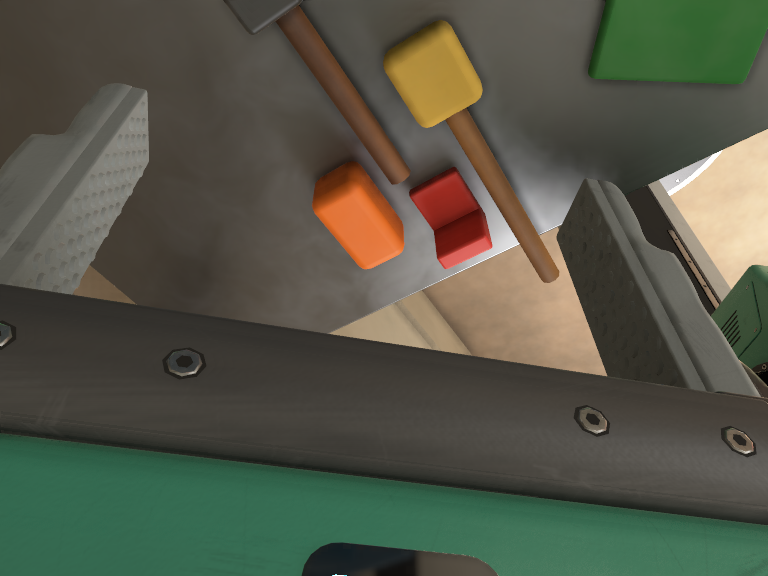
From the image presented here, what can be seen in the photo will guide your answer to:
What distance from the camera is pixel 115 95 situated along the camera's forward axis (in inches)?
5.52

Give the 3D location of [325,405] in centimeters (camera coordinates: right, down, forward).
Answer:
(-0.7, 1.3, 7.1)

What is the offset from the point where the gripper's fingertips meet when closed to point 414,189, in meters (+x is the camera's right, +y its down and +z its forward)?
(0.032, -0.060, 0.414)

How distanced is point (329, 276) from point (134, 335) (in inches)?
22.79

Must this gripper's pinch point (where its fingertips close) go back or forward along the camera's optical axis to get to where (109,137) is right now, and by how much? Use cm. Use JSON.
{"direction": "back", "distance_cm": 3.4}

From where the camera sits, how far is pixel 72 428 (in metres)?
0.062

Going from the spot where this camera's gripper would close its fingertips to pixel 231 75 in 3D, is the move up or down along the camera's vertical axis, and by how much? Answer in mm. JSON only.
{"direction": "up", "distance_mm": 144}

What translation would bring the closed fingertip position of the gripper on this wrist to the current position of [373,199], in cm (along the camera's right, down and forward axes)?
(-0.5, -4.7, 38.4)

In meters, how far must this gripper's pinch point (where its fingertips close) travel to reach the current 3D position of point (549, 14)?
0.390

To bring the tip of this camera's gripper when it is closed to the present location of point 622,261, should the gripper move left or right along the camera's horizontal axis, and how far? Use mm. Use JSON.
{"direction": "right", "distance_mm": 56}

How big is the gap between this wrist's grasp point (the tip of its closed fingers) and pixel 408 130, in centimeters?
39.8

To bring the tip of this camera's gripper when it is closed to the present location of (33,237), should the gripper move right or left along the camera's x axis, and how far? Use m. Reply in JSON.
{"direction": "left", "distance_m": 0.053}

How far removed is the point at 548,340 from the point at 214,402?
2.118m

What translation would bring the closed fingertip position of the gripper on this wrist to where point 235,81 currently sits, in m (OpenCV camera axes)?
(-0.119, -0.140, 0.353)

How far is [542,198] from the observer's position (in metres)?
0.590

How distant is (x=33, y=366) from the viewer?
67 millimetres

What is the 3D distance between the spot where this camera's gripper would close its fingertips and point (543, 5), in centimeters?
38.7

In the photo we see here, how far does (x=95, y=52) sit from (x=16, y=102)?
9.0 centimetres

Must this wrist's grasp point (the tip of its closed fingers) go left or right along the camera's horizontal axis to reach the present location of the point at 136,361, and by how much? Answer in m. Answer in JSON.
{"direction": "left", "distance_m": 0.024}

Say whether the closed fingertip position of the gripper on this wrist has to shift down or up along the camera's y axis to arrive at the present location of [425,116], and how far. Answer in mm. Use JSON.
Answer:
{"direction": "up", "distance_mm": 109}
